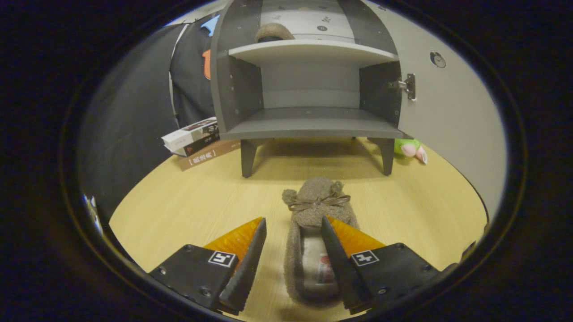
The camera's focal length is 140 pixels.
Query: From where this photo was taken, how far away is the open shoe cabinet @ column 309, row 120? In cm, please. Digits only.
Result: 29.1
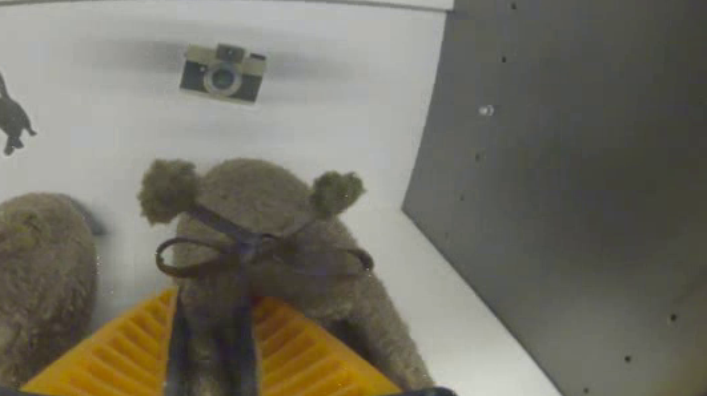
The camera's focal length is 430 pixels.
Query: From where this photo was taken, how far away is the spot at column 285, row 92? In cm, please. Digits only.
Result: 21.5
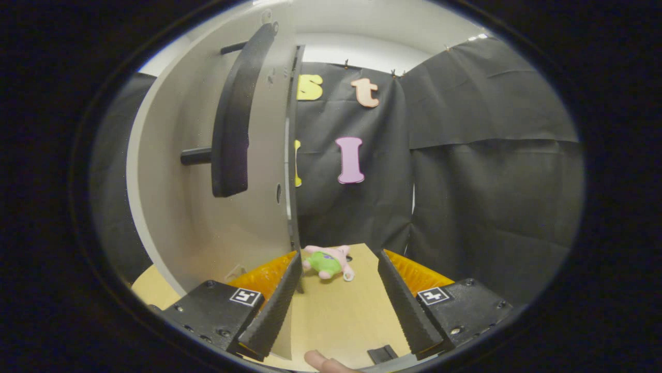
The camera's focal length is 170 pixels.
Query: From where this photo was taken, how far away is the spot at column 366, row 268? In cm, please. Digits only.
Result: 63.5
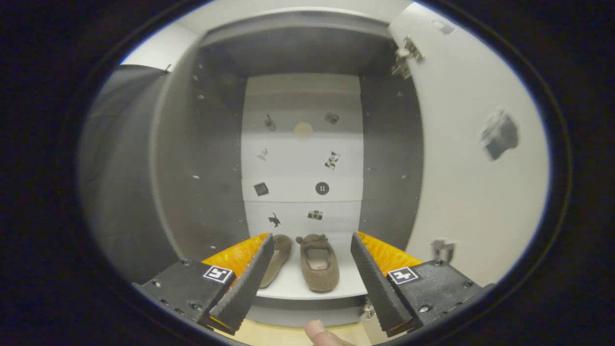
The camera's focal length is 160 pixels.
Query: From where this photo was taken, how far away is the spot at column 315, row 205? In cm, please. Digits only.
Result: 43.1
